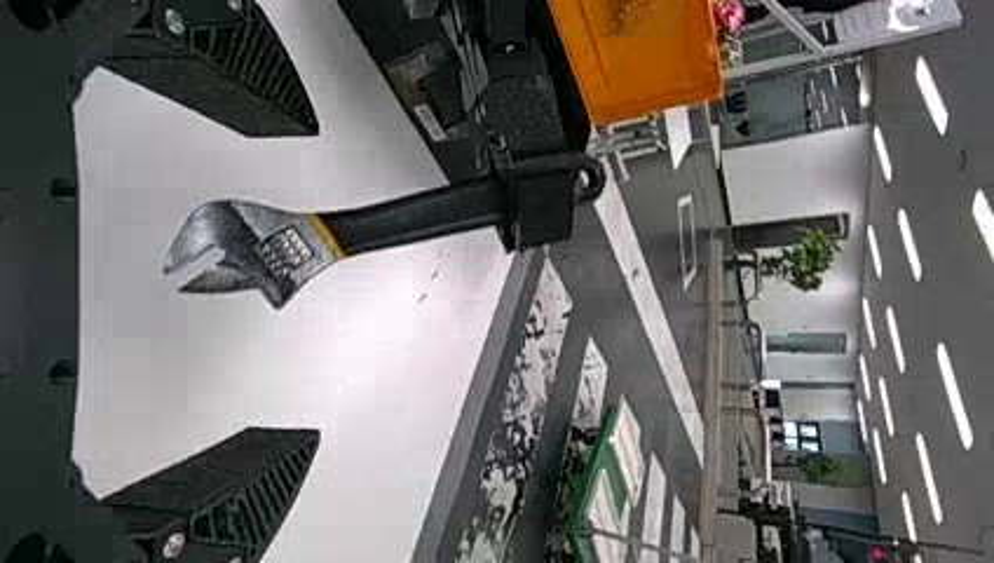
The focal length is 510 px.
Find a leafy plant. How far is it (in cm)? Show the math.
Position in the image: (802, 263)
Opposite edges: (788, 279), (814, 230)
Apparent span = √((814 - 788)² + (279 - 230)²) = 55 px
True span ≈ 86.2 cm
Distance = focal length · true span / apparent span = 510 · 86.2 / 55 = 799.3 cm
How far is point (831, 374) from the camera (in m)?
10.917
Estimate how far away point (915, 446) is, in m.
7.494
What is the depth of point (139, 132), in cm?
34.1
